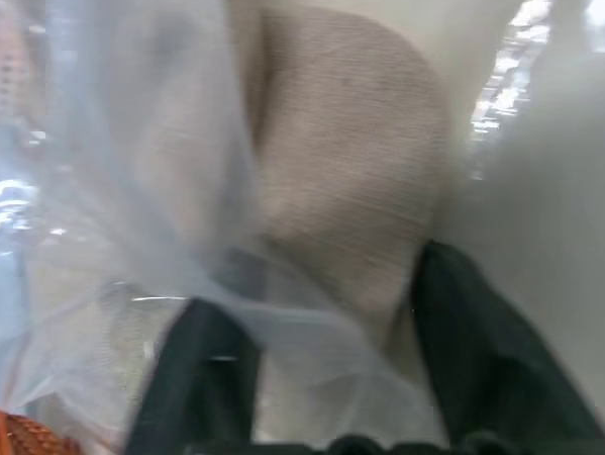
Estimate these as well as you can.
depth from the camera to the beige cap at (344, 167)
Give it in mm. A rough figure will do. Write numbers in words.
Eighty-three millimetres
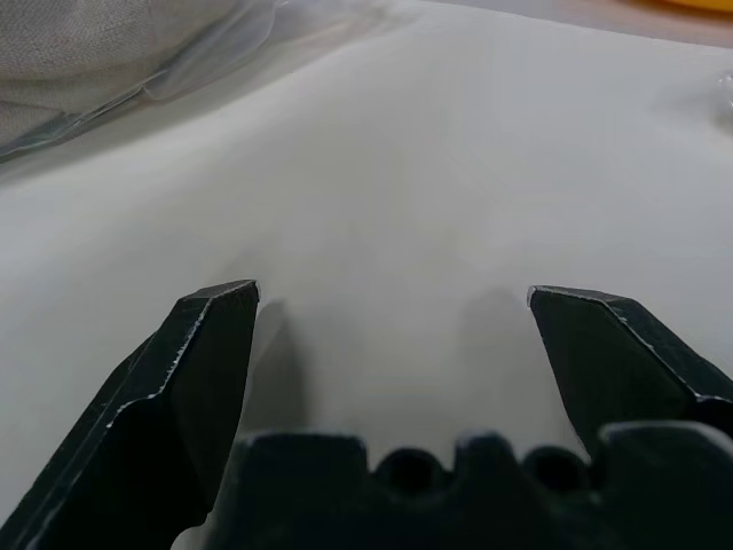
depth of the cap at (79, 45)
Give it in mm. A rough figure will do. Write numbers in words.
One hundred fifty-nine millimetres
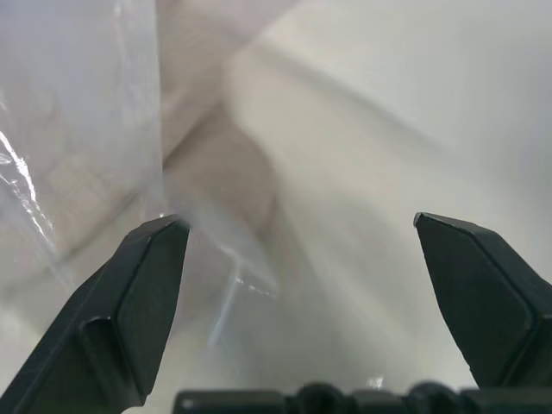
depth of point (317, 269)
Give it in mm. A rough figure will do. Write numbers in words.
One hundred fifty-one millimetres
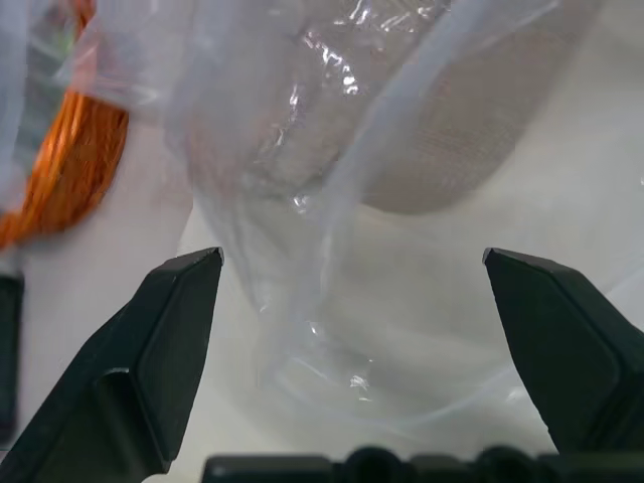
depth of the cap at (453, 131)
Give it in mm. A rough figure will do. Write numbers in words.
One hundred eighty-six millimetres
